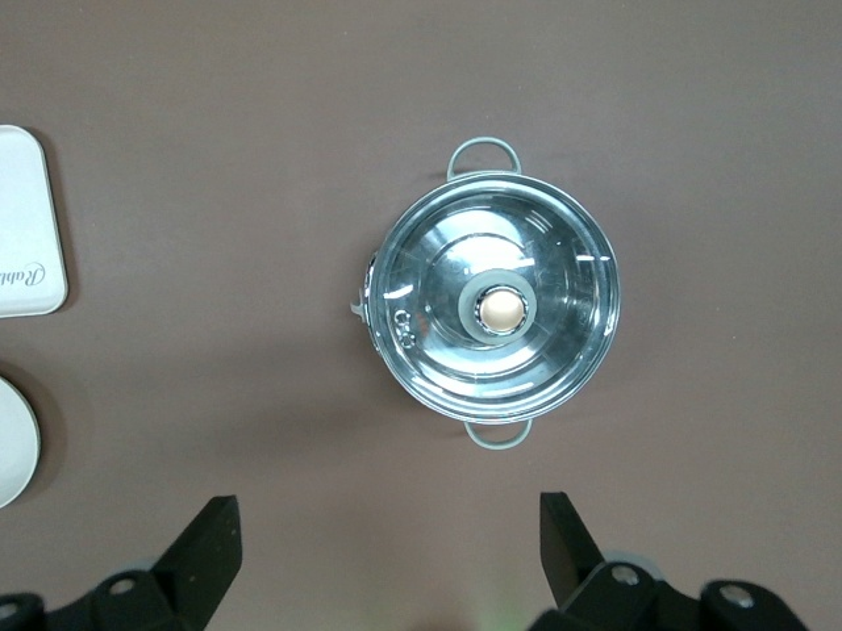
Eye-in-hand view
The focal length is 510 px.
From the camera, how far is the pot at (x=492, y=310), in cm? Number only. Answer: 43.9
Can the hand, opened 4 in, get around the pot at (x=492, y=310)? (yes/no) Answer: No.
